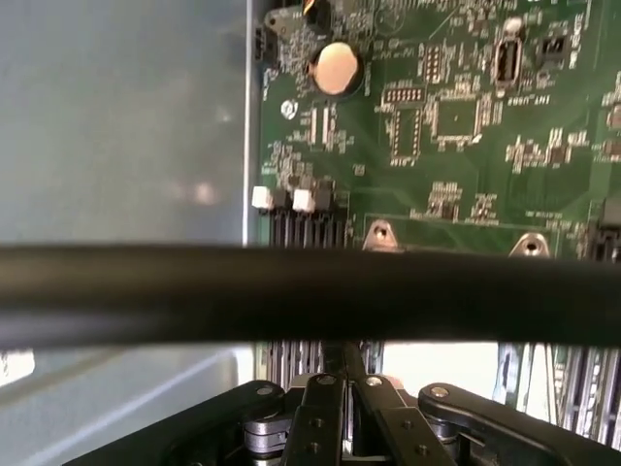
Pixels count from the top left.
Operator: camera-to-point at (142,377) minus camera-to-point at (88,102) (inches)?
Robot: 1.1 inches
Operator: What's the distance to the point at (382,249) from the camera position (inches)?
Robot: 6.3 inches
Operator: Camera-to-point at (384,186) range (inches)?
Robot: 6.2 inches
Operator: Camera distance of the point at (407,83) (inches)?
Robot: 5.9 inches
